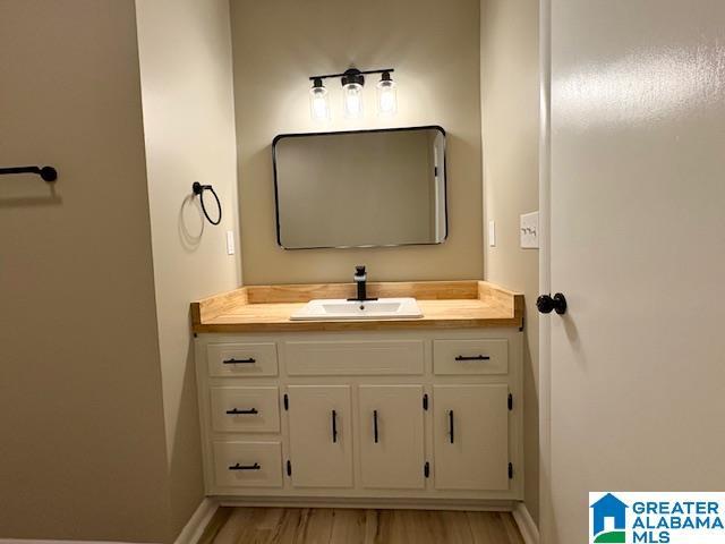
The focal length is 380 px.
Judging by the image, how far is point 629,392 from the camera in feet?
2.50

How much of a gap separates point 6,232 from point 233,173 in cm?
100

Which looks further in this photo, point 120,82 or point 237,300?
point 237,300

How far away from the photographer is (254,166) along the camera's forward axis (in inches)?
83.2

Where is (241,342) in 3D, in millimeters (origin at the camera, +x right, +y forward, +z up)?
(-508, 1594, -298)

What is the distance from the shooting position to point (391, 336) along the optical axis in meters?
1.55

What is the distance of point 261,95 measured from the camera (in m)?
2.07

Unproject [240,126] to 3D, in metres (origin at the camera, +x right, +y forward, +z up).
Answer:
(-0.67, 2.09, 0.81)

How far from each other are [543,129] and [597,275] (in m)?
0.51

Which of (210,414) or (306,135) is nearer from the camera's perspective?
(210,414)

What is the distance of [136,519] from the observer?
1.40 metres

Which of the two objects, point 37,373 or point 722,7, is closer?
point 722,7

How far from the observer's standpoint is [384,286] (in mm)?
2072

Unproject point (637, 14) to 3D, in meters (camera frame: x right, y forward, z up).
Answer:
(0.50, 0.70, 0.47)

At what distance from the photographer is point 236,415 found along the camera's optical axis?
161 centimetres

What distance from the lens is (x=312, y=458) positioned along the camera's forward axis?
1.60 m

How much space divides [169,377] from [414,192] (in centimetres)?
145

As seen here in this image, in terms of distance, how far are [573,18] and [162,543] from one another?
2.10m

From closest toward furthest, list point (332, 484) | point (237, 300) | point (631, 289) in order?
point (631, 289) < point (332, 484) < point (237, 300)

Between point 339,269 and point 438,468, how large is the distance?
3.59 ft

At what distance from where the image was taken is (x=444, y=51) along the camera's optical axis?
6.52 feet

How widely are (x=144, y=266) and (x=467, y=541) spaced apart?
1.59 m

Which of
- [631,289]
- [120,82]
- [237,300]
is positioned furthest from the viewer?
[237,300]
